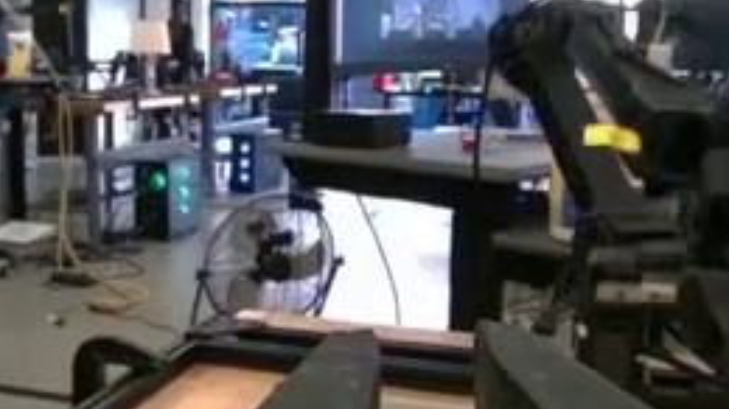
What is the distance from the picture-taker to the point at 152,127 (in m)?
4.83

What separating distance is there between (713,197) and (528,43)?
30.9 centimetres

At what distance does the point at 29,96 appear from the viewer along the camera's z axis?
161.96 inches

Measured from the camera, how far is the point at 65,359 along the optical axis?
3.03 metres

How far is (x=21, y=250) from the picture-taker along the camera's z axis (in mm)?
4155

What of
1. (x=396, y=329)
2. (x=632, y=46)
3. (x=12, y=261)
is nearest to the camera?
(x=632, y=46)

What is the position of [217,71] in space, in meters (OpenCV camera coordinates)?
(-0.802, -0.725, 4.908)

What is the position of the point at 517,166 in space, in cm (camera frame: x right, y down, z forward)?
(19.0, -4.8, 114.1)

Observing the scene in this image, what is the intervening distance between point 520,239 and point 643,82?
42.8 cm

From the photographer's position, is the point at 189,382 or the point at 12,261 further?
the point at 12,261

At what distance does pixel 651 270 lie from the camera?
0.56 metres

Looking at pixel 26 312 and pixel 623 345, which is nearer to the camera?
pixel 623 345

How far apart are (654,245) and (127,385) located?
41.0 cm

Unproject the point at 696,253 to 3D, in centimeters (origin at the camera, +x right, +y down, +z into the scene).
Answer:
(19.9, 2.9, 55.1)

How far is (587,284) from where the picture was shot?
57.4 centimetres

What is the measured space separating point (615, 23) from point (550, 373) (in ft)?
2.29

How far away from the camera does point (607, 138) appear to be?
672 millimetres

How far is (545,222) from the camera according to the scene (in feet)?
3.64

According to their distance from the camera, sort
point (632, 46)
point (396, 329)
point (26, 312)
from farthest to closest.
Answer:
point (26, 312)
point (396, 329)
point (632, 46)

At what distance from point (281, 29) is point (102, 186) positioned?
4.273 feet

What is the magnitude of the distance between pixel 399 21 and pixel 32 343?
2298mm

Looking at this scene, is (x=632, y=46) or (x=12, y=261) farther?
(x=12, y=261)

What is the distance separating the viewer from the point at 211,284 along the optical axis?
3.36m
